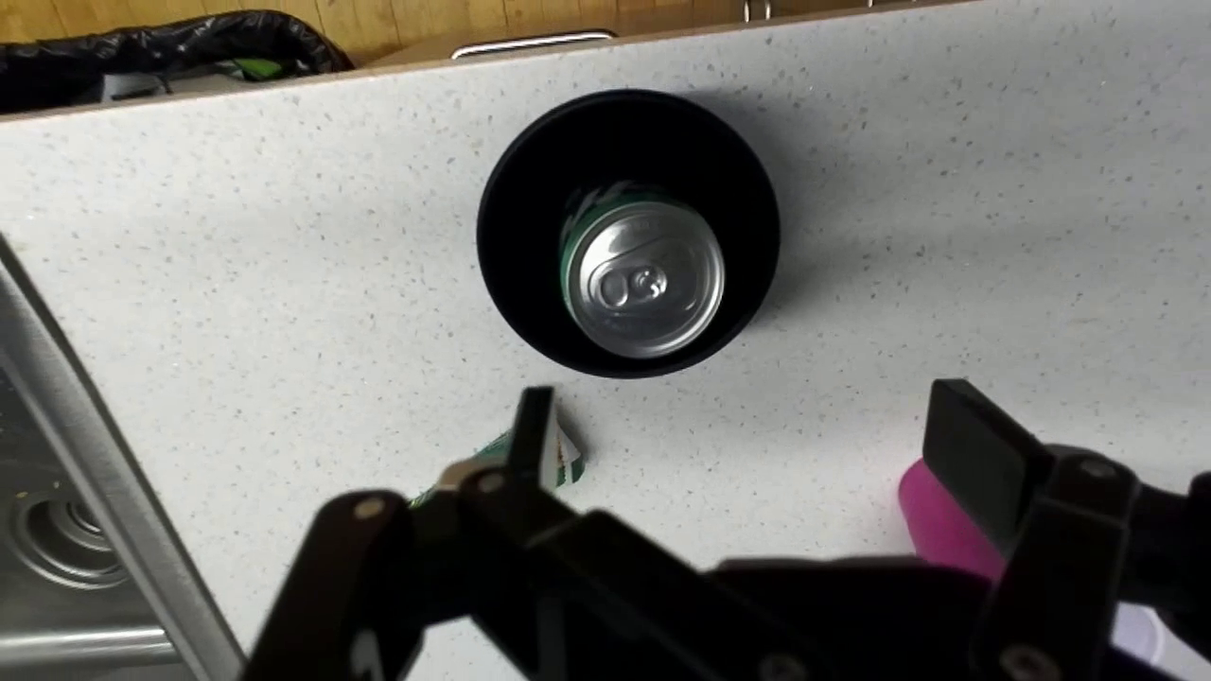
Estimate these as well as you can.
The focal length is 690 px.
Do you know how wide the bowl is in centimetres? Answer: 12.5
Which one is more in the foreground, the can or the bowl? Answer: can
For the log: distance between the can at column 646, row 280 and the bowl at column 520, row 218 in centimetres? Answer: 8.1
